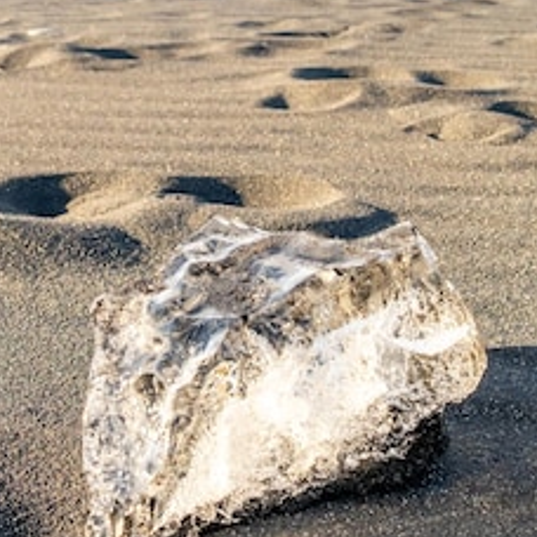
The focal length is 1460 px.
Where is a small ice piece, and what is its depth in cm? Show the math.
Pixel: (267, 380)
Endpoints: (88, 474), (451, 286)
Size in pixels = sqrt((451 - 88)**2 + (474 - 286)**2) = 409 px
True size ~ 22.0 cm
Depth = focal length * true size / size in pixels = 1460 * 22.0 / 409 = 78.5 cm
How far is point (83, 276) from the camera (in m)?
1.140
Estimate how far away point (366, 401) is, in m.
0.790
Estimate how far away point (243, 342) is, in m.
0.782
